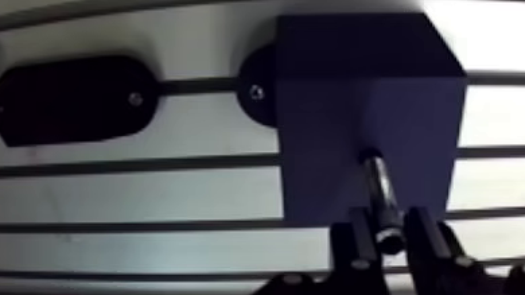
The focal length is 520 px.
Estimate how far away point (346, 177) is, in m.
0.22
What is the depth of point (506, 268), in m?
0.36
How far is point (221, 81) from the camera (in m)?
0.27
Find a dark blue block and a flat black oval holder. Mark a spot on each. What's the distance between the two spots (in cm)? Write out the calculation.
Dark blue block: at (365, 121), depth ≈ 20.0 cm
Flat black oval holder: at (70, 99), depth ≈ 25.4 cm
Gap in the image plane ≈ 14.8 cm
Depth gap = 25.4 - 20.0 = 5.4 cm
Distance = √(gap in the image plane² + depth gap²) = √(14.8² + 5.4²) = 15.8 cm
